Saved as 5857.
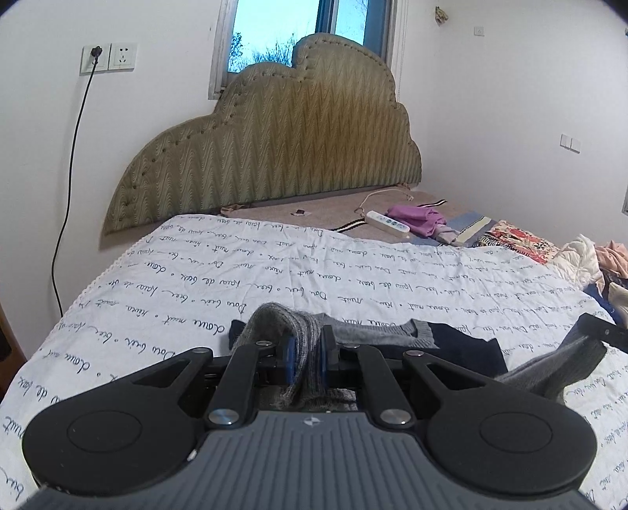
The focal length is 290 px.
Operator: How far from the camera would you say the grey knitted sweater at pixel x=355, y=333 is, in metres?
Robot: 0.423 m
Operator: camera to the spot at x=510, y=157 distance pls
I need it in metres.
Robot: 1.632 m
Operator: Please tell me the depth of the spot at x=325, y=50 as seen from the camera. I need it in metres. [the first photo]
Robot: 1.005 m
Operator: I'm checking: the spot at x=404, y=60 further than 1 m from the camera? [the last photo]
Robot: yep
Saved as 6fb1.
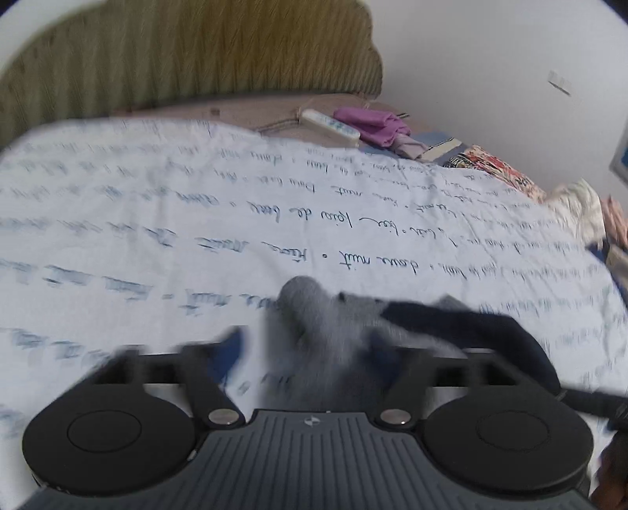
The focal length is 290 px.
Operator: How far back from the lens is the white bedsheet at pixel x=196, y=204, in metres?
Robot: 0.288 m
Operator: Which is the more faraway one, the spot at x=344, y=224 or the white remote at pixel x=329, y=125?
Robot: the white remote at pixel x=329, y=125
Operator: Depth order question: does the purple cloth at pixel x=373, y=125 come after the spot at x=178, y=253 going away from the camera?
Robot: yep
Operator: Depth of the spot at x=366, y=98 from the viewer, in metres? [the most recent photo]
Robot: 1.525 m
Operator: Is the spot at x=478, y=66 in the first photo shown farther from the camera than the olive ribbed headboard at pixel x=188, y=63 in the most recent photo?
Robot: yep
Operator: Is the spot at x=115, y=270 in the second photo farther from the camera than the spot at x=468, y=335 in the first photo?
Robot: nope
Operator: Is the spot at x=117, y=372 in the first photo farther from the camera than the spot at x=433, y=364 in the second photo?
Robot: yep
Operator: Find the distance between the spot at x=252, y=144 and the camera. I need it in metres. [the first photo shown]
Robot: 0.968 m
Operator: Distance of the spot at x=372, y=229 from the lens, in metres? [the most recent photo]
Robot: 0.334 m
